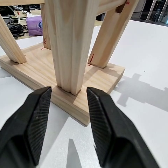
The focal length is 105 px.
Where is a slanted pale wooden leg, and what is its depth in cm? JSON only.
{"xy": [108, 35], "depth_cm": 18.5}
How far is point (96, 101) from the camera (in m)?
0.071
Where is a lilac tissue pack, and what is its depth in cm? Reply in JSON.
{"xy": [37, 25], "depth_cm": 45.1}
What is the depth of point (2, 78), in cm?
21.1
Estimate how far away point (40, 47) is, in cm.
27.8
